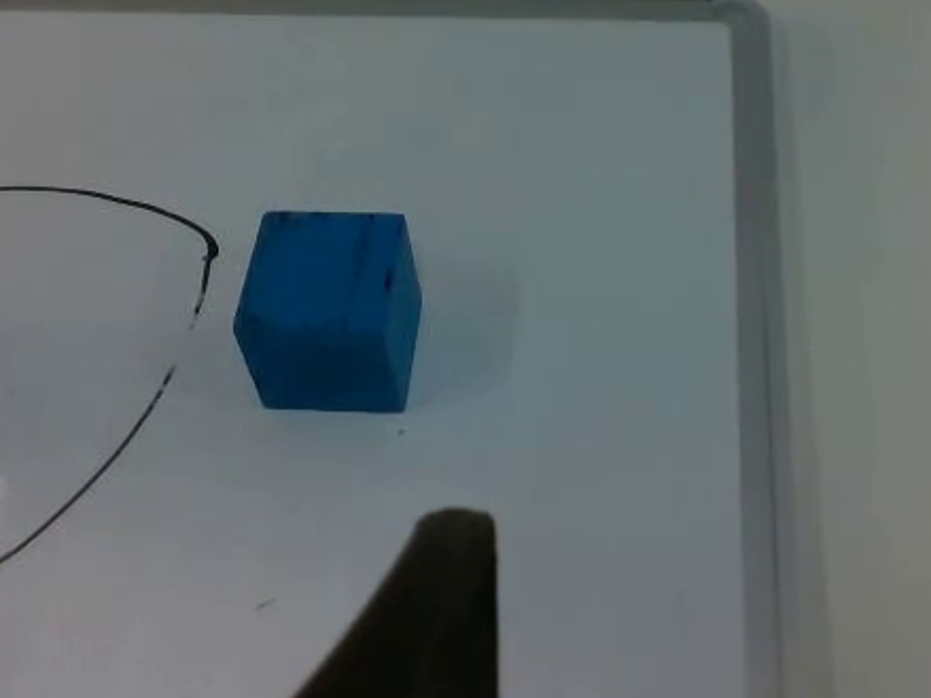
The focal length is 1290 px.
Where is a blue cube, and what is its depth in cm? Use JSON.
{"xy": [329, 310], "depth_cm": 41.2}
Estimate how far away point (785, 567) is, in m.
0.404
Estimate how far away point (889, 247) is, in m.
0.486
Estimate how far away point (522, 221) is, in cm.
50.0
